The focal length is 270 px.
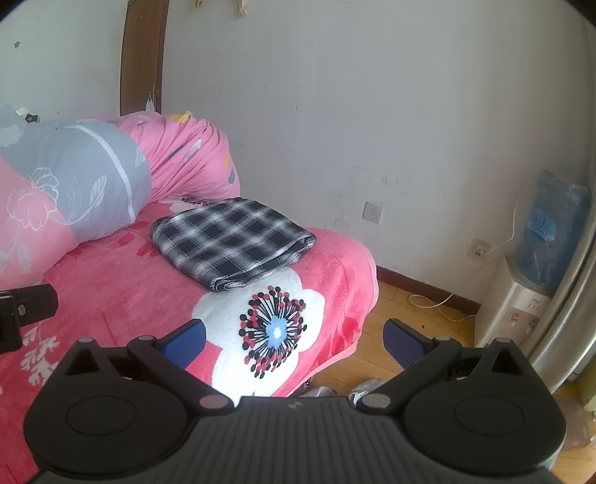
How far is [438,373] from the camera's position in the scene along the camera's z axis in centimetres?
6.2

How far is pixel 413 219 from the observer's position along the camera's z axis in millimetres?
1107

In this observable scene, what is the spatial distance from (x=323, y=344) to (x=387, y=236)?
83.7 centimetres

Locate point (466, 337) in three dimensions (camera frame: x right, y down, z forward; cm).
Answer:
(73.4, 35.7, 99.4)

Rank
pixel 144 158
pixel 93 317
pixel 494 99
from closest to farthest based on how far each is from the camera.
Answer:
pixel 93 317, pixel 144 158, pixel 494 99

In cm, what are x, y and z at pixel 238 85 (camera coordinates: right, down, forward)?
(-31.1, -90.4, 125.2)

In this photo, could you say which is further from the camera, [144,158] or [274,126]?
[274,126]

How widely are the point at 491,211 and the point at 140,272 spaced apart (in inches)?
46.25

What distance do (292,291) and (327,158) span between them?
92.2cm

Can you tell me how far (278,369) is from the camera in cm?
38.8

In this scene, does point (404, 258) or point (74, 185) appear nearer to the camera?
point (74, 185)

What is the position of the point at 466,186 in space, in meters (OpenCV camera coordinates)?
(0.676, -0.273, 0.928)

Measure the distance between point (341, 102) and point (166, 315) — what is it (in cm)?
109.2

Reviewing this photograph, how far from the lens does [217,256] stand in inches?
17.23

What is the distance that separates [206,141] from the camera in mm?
670

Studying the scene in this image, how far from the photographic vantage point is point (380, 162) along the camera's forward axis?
1086mm

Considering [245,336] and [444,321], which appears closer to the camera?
[245,336]

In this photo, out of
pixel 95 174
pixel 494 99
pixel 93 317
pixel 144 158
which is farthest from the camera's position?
pixel 494 99

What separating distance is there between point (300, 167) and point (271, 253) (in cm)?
91.7

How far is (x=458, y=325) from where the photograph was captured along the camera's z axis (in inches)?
41.34

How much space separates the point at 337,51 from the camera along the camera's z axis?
950 millimetres

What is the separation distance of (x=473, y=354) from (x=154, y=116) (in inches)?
31.42

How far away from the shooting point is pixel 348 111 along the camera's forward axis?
1.06 meters
